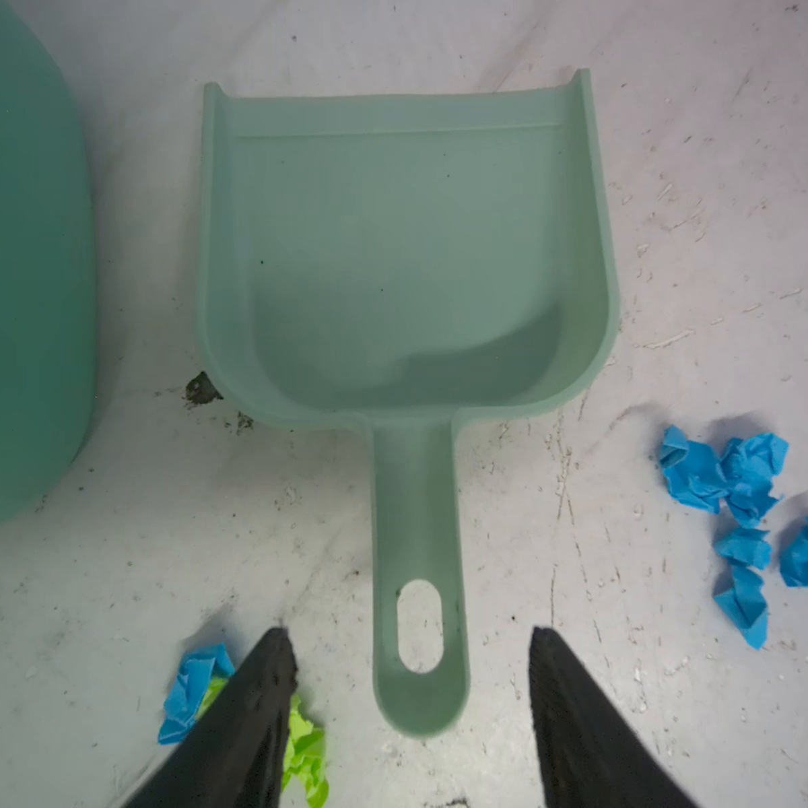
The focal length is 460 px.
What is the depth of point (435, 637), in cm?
16.8
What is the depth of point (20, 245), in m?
0.133
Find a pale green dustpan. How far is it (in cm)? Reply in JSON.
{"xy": [402, 266], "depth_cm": 17.8}
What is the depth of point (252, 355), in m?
0.175
